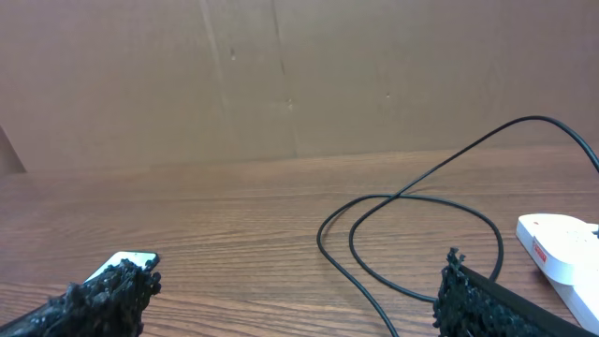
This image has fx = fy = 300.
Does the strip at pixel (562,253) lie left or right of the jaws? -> right
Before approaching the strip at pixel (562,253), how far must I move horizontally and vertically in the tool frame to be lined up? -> right: 22.4 cm; down: 10.1 cm
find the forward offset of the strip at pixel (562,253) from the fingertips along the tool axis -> 13.1 cm
